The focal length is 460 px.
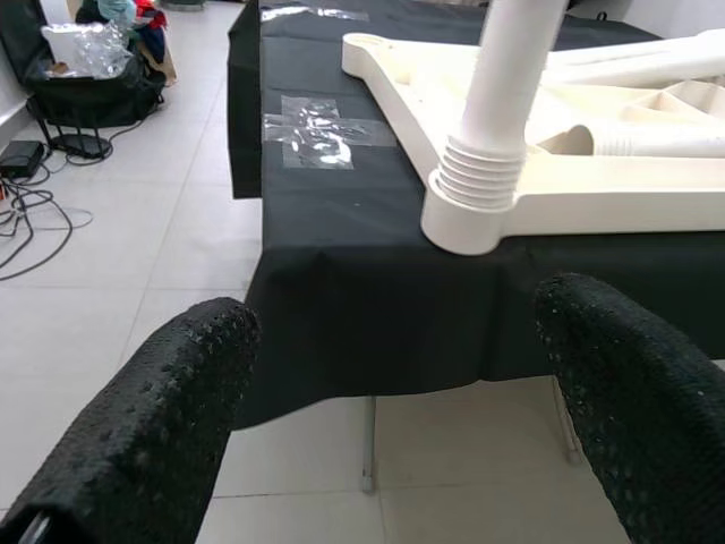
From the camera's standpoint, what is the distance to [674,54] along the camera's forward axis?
51.9cm

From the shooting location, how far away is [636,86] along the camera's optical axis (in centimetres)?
51.6

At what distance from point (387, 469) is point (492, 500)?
20.7cm

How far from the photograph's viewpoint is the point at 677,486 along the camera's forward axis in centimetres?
6.2

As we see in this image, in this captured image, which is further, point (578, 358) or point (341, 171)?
point (341, 171)

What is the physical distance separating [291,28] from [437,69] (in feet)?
0.88

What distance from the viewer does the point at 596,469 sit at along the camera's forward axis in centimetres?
8.0

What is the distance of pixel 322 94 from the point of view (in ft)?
1.50

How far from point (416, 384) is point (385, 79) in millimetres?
274

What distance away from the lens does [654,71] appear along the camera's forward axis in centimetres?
51.4

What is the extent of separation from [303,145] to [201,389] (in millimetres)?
317

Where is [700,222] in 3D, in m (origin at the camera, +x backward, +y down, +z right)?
(-0.303, -0.032, 0.220)

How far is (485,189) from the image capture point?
0.818ft

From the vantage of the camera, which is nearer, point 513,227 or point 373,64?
point 513,227

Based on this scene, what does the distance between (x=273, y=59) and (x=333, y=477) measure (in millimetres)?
733

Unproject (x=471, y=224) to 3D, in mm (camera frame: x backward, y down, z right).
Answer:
(-256, -26, 58)

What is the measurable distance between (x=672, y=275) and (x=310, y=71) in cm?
40.2

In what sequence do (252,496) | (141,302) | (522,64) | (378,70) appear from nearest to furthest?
(522,64) < (378,70) < (252,496) < (141,302)

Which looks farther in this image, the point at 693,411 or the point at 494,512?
the point at 494,512

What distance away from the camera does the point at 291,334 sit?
27.8 cm

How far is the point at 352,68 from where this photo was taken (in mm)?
507

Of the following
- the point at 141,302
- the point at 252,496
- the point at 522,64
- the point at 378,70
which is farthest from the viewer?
the point at 141,302

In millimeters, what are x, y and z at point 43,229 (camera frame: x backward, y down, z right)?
(-1353, -124, -951)
